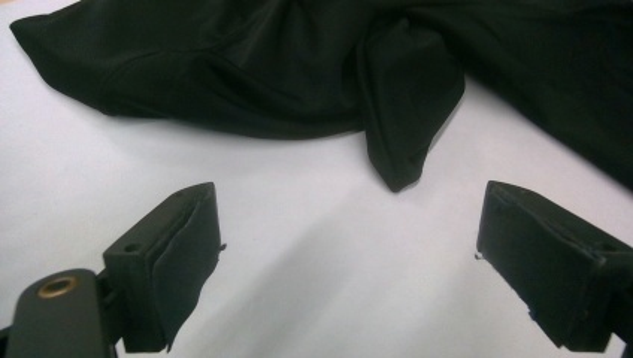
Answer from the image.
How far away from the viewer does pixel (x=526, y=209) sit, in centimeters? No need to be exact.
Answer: approximately 8 centimeters
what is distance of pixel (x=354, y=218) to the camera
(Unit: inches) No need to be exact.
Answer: approximately 6 inches
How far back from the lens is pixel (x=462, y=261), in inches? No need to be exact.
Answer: approximately 6 inches
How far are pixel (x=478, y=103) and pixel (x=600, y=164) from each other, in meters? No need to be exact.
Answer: approximately 0.08 meters
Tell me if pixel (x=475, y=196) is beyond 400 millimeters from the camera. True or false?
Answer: false
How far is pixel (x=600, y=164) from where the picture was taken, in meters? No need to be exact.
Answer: approximately 0.19 meters
